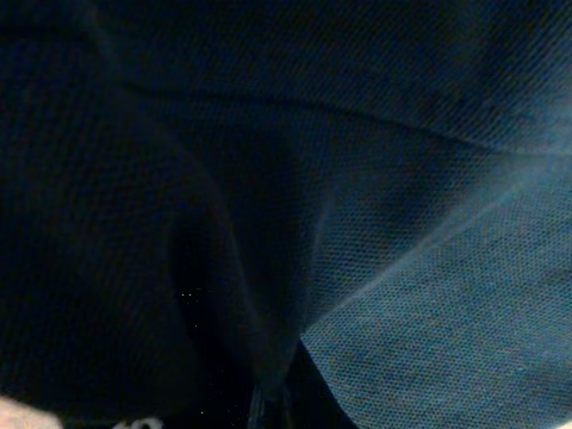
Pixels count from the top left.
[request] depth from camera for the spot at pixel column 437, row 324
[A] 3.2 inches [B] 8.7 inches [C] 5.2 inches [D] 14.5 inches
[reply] C
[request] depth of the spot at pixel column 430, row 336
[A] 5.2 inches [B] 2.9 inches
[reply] A
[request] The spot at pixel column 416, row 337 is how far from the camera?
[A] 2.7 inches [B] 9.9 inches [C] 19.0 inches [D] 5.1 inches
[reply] D
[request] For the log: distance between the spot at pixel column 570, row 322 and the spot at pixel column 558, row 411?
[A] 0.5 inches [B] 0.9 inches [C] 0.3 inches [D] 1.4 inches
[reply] D
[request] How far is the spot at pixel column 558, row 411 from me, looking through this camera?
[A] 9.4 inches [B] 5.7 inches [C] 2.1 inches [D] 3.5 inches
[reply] B
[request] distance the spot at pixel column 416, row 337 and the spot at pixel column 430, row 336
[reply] 0.2 inches
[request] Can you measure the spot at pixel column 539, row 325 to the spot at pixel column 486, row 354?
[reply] 0.8 inches
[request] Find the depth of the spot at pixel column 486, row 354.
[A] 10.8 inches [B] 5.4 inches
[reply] B
